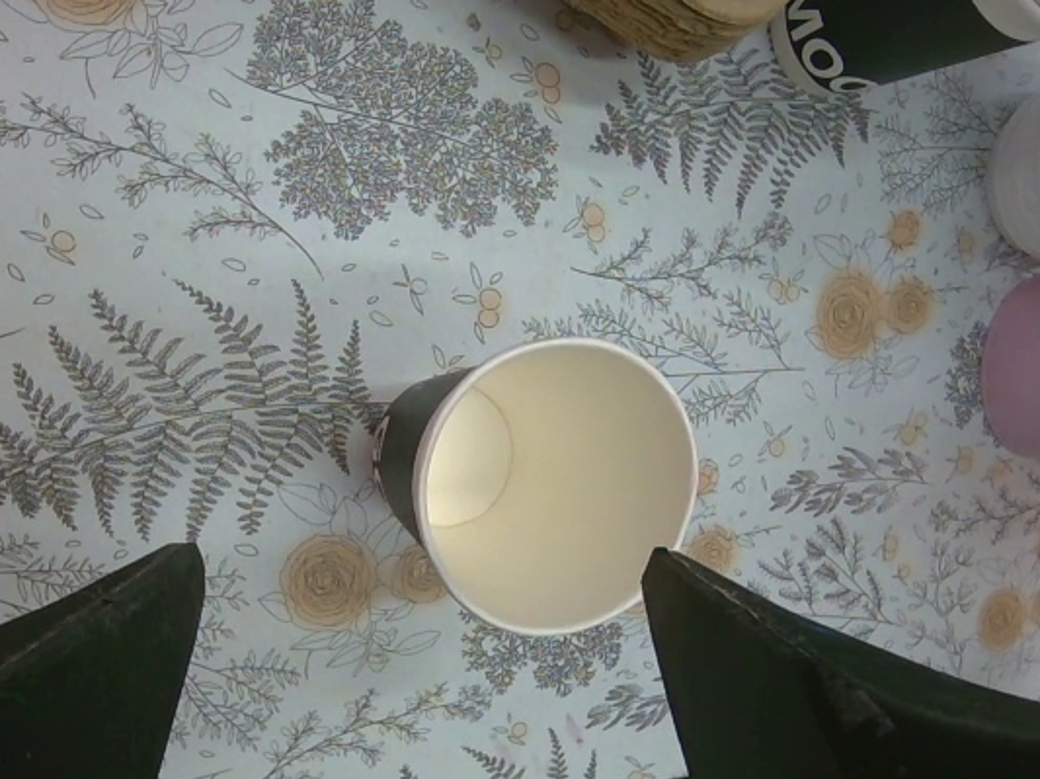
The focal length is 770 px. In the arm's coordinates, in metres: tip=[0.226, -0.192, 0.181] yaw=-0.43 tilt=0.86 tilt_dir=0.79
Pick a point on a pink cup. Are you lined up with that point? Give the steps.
Pink cup: pixel (1025, 369)
Spot straight below the gripper: (277, 487)
Gap right in the image ≈ 0.383 m
Gap up in the image ≈ 0.054 m
Image right, in the arm's axes = (cos(yaw), sin(yaw)) = (cos(-0.43), sin(-0.43)) = (0.909, -0.417)
Image up, in the arm's axes = (-sin(yaw), cos(yaw)) = (0.417, 0.909)
Move = gap right * image right + gap up * image up = 0.383 * (0.909, -0.417) + 0.054 * (0.417, 0.909) = (0.371, -0.111) m
Target = tip + move = (0.226, -0.192) + (0.371, -0.111) = (0.597, -0.303) m
Distance to move = sqrt(0.371^2 + (-0.111)^2) = 0.387 m
Lined up (within 0.02 m)? 0.387 >= 0.02, so no
